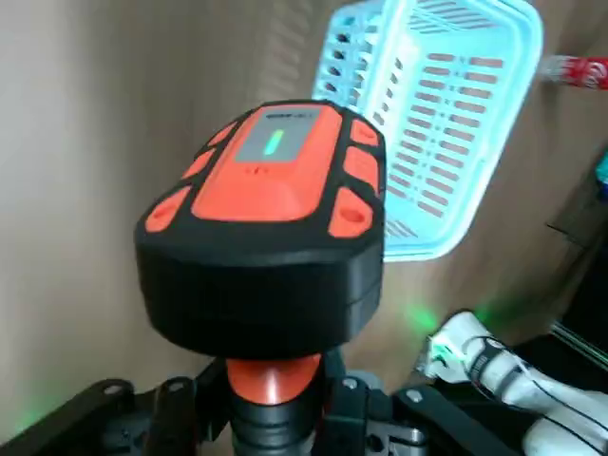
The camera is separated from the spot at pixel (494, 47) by 46.6 centimetres.
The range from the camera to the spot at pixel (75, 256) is 46.9 centimetres.
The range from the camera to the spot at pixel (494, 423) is 93.9 centimetres.
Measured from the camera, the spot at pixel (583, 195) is 102.7 centimetres away.
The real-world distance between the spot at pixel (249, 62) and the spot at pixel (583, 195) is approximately 103.0 centimetres.
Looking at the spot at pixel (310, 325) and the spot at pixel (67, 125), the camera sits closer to the spot at pixel (310, 325).
